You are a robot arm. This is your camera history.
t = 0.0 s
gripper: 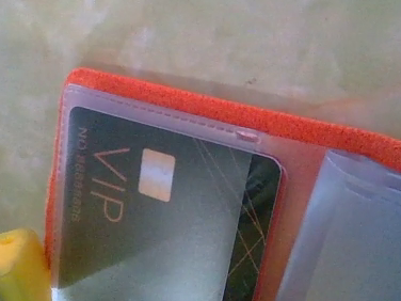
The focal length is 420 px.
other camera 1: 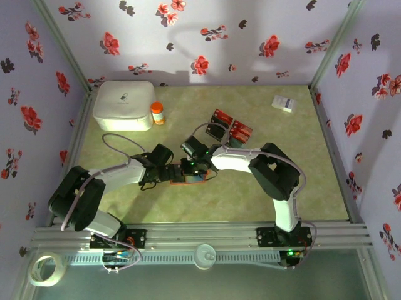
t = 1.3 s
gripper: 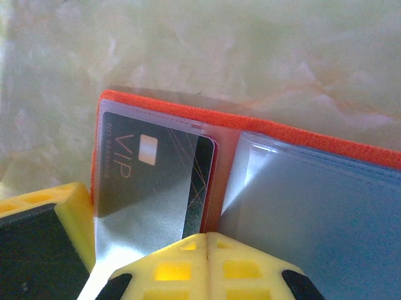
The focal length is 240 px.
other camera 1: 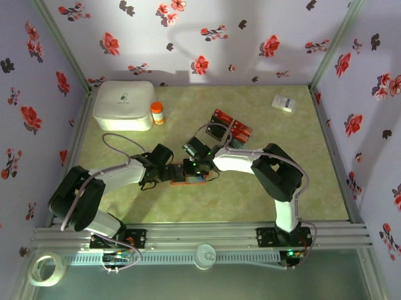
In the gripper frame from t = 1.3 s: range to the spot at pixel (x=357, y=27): 2.7 in.
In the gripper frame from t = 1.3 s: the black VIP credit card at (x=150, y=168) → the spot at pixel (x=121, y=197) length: 1.0 in.
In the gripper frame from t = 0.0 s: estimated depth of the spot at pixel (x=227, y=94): 3.6 in.
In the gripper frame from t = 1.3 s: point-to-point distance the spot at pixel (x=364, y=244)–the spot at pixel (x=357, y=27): 2.5 in.
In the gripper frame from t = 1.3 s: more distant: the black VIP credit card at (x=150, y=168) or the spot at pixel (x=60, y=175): The spot at pixel (x=60, y=175).
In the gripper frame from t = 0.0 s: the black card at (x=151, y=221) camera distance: 3.9 in.
